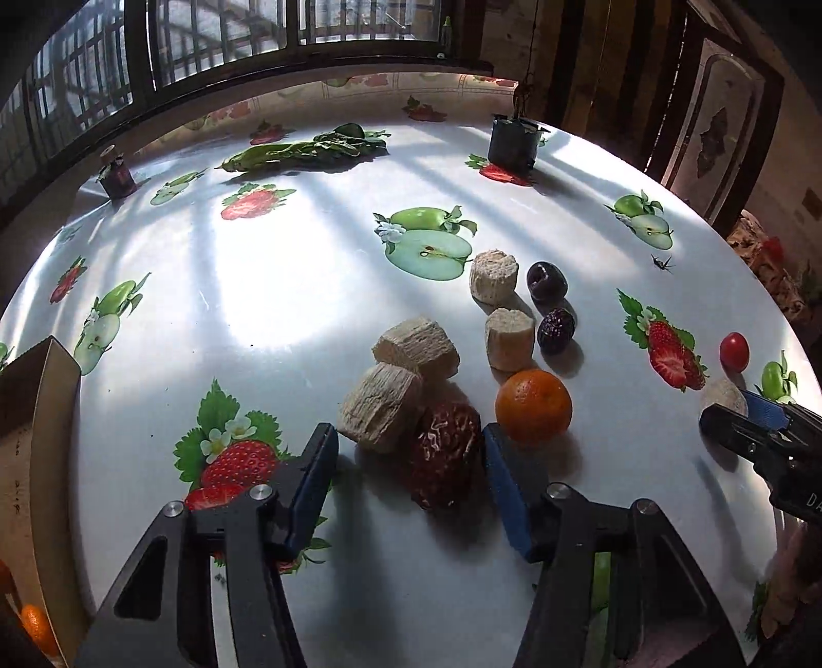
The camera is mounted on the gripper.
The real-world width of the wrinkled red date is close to 26 millimetres.
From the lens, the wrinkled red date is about 103 millimetres away.
